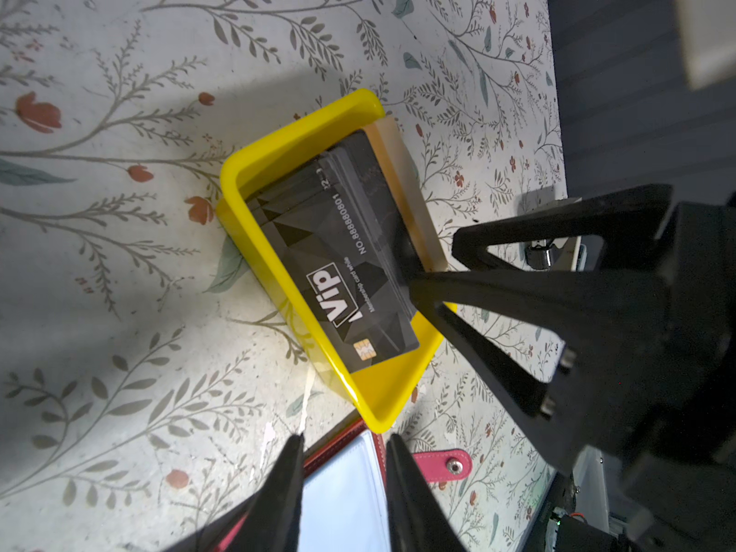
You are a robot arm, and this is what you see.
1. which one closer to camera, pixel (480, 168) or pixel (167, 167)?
Pixel (167, 167)
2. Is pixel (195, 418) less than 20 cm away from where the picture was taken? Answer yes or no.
Yes
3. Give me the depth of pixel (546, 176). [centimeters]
Around 45.6 cm
